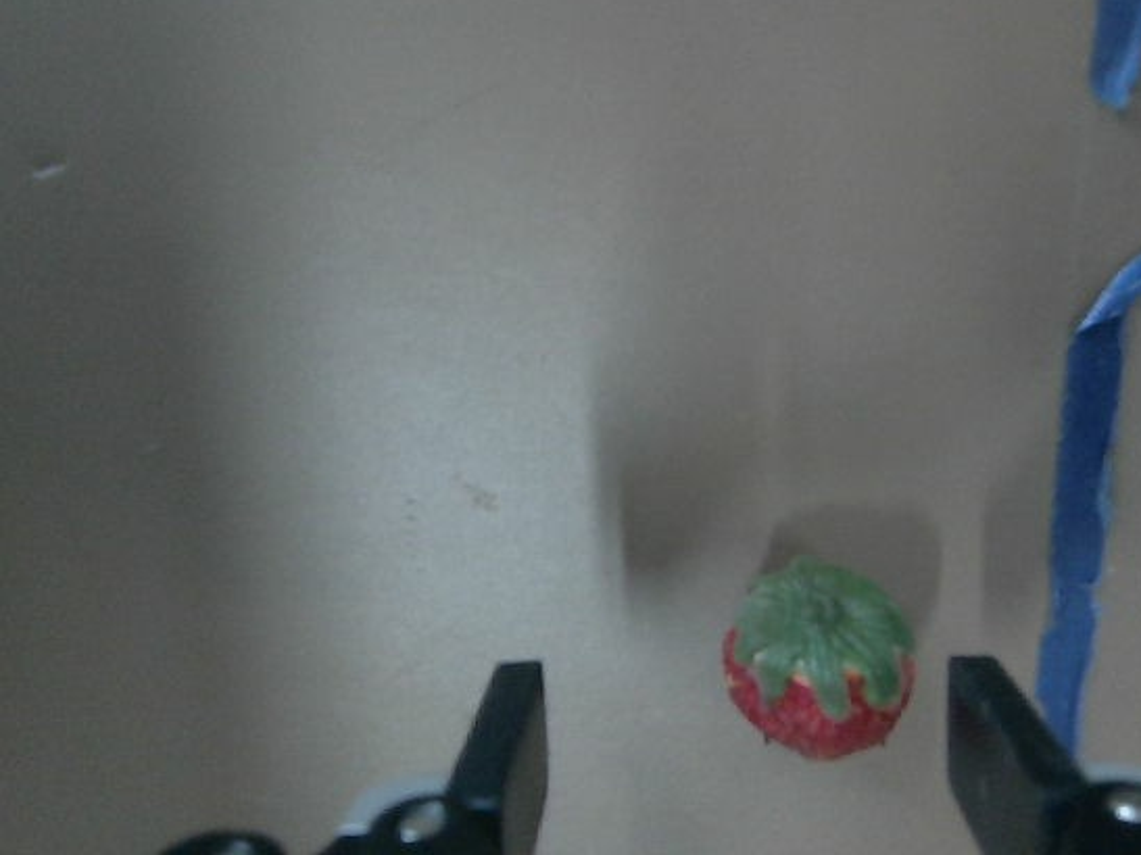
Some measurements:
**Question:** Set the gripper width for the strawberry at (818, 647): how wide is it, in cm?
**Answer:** That'd be about 3.2 cm.

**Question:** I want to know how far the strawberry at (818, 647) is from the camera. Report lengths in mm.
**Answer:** Around 163 mm.

